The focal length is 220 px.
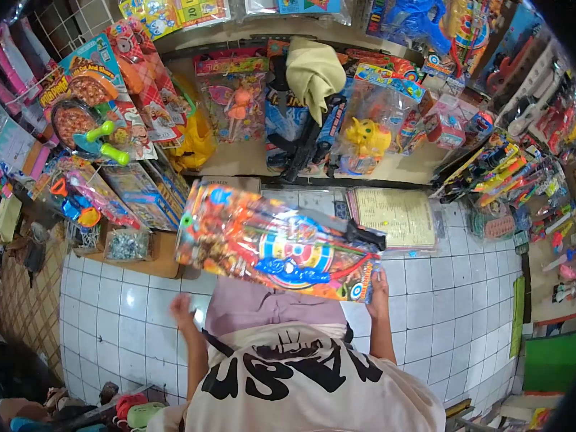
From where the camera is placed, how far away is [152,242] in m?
0.876

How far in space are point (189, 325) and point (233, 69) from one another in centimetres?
60.6

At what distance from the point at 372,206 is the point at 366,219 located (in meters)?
0.092

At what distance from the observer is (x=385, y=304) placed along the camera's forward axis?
1.532 ft

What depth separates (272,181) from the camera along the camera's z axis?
1184 mm

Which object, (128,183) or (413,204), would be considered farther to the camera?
(413,204)

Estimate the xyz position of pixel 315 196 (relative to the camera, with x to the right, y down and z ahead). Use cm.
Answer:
(15.1, -10.6, 122.5)

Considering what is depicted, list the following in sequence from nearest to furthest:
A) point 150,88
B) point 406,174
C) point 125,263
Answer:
point 150,88 < point 125,263 < point 406,174

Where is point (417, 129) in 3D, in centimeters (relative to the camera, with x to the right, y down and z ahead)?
(50.6, -33.8, 70.6)

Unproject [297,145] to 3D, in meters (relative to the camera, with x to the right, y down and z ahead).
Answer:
(0.035, -0.247, 0.753)

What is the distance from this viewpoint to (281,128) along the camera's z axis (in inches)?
27.95

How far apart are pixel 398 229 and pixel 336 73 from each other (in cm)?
95.3

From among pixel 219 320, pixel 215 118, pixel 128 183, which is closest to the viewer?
pixel 219 320

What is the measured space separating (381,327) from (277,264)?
0.292 meters

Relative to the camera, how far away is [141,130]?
302 millimetres

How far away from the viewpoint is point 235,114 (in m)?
0.614

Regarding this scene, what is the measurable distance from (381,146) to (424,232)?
2.541 feet

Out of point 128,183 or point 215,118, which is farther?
point 215,118

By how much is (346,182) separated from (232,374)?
107.6cm

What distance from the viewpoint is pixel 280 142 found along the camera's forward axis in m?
0.767

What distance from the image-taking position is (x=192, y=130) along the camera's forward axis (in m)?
0.717

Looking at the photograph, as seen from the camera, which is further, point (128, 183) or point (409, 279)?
point (409, 279)

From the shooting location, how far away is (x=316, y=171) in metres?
0.975
